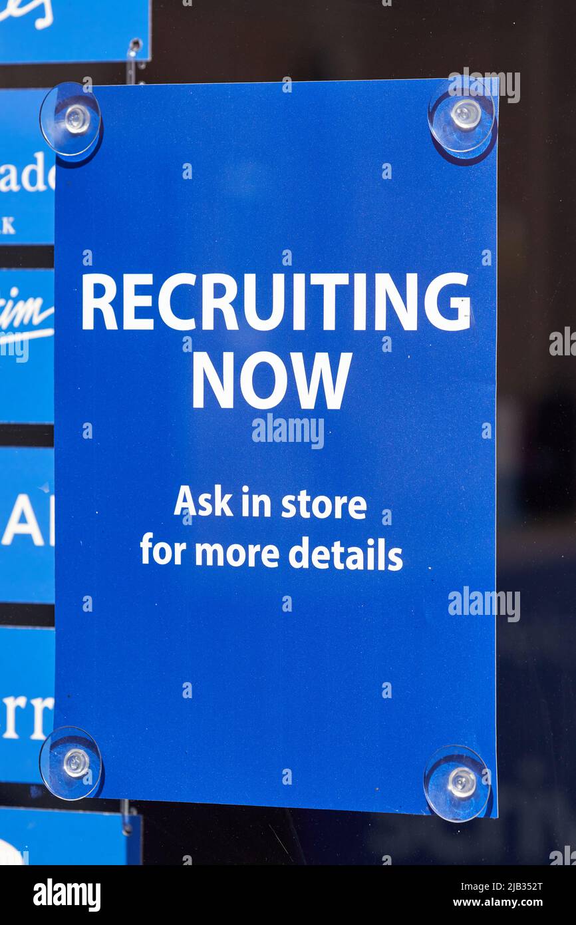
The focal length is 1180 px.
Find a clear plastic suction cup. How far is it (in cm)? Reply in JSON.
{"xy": [462, 116], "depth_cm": 66.1}
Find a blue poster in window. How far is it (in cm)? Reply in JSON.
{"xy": [277, 447], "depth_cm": 67.1}
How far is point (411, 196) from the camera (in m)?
0.662
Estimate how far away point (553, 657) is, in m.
0.669
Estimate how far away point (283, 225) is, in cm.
66.6
